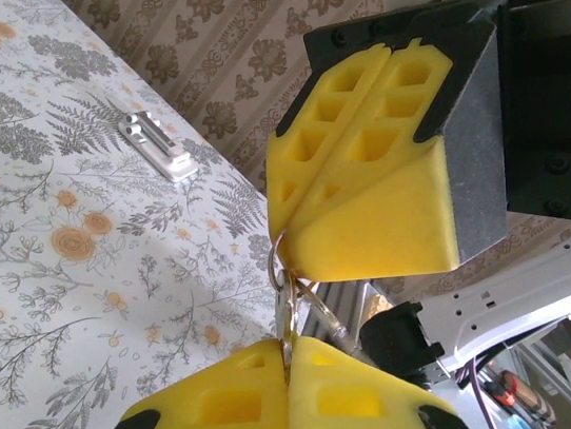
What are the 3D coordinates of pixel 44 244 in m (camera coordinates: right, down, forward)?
(-0.215, 0.026, 0.362)

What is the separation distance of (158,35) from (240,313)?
1.678 feet

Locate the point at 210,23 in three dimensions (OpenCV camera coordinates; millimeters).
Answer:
(-125, -316, 673)

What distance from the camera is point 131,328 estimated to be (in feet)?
1.202

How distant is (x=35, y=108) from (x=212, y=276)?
28.1cm

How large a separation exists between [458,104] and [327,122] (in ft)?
0.107

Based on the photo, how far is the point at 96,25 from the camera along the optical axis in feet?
2.390

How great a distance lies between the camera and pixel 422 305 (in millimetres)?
419

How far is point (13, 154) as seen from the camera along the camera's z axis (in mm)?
401

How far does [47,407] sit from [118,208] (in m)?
0.221

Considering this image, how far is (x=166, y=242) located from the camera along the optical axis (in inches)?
18.43

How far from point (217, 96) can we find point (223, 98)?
0.012 metres

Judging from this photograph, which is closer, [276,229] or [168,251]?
[276,229]

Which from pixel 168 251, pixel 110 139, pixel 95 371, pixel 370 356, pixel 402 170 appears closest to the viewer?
pixel 402 170

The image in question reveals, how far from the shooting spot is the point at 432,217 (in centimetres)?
9.0

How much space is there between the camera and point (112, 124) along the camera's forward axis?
0.541m

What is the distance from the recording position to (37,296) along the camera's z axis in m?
0.328

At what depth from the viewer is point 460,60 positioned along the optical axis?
0.094 m

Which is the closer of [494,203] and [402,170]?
[402,170]

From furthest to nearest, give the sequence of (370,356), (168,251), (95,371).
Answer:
(168,251)
(370,356)
(95,371)

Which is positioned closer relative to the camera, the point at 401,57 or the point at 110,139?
the point at 401,57

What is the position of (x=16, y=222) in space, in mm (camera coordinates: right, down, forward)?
(-237, 7, 356)

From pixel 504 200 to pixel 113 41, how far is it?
0.783 meters
